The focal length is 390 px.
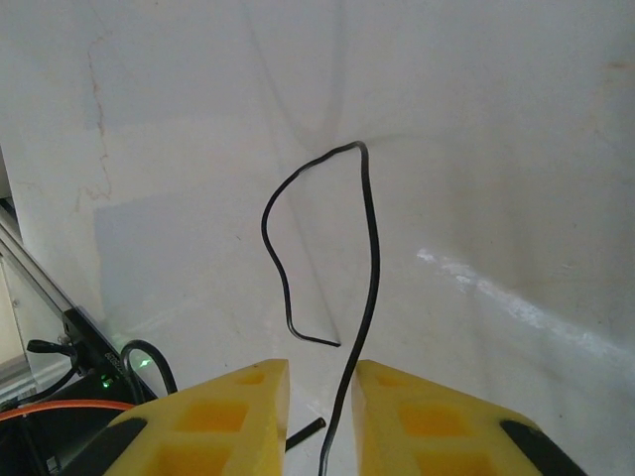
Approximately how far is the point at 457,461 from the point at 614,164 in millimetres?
71

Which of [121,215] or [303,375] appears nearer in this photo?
[303,375]

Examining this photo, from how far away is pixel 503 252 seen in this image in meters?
0.104

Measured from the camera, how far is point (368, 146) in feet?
0.394

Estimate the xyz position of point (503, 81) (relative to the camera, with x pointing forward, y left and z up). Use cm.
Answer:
(9.2, -4.5, 3.7)

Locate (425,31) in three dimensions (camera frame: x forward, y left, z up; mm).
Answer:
(100, -28, 53)

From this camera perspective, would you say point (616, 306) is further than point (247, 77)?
No

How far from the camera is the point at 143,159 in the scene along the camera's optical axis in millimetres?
207

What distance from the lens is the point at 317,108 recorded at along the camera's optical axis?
0.419 feet

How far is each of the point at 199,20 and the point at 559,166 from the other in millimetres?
136

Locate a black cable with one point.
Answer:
(374, 229)

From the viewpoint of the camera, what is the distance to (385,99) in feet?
0.369

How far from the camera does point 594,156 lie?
3.37 inches

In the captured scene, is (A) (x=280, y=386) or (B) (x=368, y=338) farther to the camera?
(B) (x=368, y=338)

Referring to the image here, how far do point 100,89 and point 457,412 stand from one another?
0.767 ft

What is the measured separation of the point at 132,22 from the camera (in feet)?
0.580

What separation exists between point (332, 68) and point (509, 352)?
0.099 meters

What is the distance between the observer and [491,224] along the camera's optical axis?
0.104m
